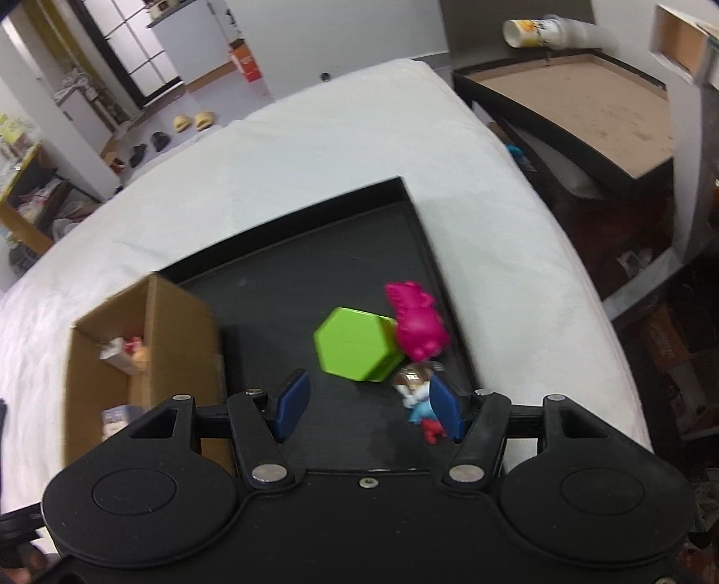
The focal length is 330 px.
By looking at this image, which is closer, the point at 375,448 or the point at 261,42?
the point at 375,448

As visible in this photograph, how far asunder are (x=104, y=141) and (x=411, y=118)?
294.4 cm

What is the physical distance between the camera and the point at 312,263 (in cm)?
31.1

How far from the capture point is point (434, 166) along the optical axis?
33.9 cm

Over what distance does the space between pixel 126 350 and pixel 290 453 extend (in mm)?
198

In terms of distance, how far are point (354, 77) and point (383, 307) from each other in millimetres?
442

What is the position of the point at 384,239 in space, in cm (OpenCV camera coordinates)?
(1.5, -5.4, 30.3)

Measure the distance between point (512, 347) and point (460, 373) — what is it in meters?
0.044

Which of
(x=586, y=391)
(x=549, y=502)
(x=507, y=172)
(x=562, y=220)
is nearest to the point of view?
(x=549, y=502)

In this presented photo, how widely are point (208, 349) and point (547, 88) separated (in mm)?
590

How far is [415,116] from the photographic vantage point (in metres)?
0.392

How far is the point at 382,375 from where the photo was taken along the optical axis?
236 mm

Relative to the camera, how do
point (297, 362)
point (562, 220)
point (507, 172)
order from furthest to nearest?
point (562, 220) → point (507, 172) → point (297, 362)

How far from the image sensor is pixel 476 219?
293 millimetres

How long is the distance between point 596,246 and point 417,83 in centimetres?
38.7

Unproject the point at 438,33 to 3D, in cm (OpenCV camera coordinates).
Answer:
(31.0, -117.9, 112.8)

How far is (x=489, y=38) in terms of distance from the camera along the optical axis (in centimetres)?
47.1

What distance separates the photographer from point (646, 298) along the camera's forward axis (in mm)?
415

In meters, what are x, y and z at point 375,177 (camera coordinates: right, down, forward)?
(0.007, -0.133, 0.354)

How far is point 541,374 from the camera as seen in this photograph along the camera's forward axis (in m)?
0.217

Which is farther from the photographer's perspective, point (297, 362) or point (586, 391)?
point (297, 362)

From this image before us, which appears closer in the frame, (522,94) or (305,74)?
(522,94)

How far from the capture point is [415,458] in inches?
8.52
